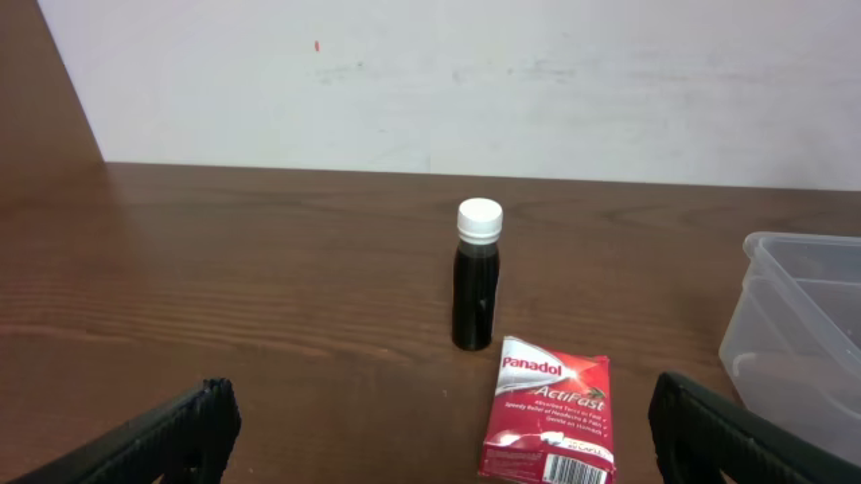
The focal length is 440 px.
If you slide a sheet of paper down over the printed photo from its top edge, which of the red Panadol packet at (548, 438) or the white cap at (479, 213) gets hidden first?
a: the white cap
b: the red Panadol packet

a

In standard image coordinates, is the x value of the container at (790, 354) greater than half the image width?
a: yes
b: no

a

